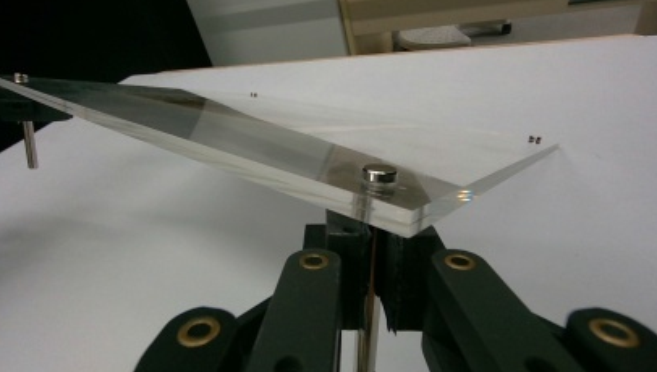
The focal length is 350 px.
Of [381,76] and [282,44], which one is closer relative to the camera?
[381,76]

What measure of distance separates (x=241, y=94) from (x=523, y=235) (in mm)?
379

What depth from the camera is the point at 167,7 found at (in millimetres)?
1116

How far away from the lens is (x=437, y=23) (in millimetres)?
1317

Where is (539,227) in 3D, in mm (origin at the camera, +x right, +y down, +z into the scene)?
(121, 24, 199)

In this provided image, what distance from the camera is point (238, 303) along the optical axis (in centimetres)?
20.9

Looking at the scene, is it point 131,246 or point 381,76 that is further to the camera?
point 381,76

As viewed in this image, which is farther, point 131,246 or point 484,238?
point 131,246

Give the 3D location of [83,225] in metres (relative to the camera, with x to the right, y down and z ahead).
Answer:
(-0.217, 0.035, 0.313)

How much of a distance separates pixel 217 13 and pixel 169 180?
4.496 feet

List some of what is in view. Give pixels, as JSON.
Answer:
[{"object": "cap", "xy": [377, 173]}, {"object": "plate", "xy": [259, 143]}]

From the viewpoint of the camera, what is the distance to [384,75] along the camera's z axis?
0.41 metres

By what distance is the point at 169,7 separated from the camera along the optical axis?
1.12 m

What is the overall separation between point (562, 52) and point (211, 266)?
1.268 feet

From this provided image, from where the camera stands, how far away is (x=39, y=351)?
21.6 cm

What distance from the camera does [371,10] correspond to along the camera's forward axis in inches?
53.41

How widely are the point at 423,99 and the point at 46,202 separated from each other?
39.6 cm

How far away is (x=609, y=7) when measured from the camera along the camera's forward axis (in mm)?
1103
